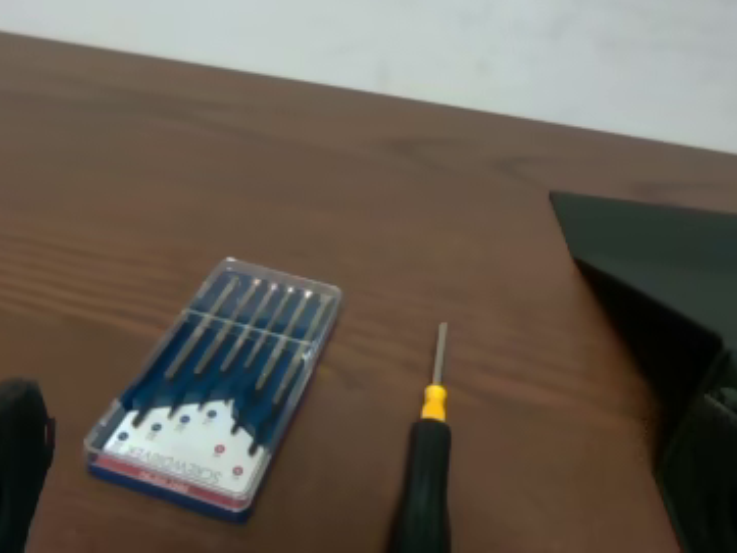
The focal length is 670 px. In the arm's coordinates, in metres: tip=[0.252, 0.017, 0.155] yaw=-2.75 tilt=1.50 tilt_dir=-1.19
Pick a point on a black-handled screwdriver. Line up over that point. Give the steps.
Black-handled screwdriver: at (427, 462)
Going straight down, the gripper lands: below the image
Offset right in the image: about 0.042 m
Offset up in the image: about 0.112 m
Image right, in the arm's axes = (cos(yaw), sin(yaw)) = (cos(-2.75), sin(-2.75)) = (-0.924, -0.382)
Image up, in the arm's axes = (-sin(yaw), cos(yaw)) = (0.382, -0.924)
Move = offset right * image right + offset up * image up = 0.042 * (-0.924, -0.382) + 0.112 * (0.382, -0.924) = (0.004, -0.120) m
Target = tip + move = (0.252, 0.017) + (0.004, -0.120) = (0.256, -0.103) m
Length of the move = sqrt(0.004^2 + (-0.120)^2) = 0.120 m
Lined up already (within 0.02 m)? 0.120 >= 0.02, so no
